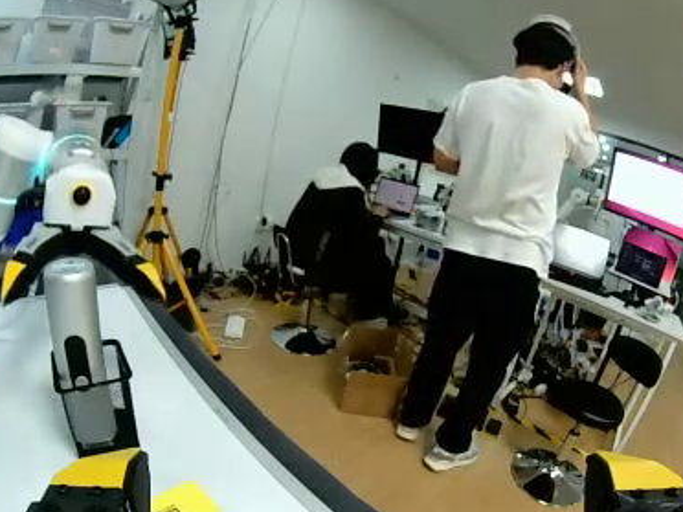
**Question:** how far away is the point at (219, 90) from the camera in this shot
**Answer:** approx. 253.1 centimeters

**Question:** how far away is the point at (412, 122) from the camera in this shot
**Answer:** approx. 235.6 centimeters

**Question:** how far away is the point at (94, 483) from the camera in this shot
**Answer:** approx. 6.5 centimeters

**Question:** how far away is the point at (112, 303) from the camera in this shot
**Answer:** approx. 61.1 centimeters

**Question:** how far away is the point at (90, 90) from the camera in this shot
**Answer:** approx. 166.0 centimeters

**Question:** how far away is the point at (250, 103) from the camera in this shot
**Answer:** approx. 273.9 centimeters

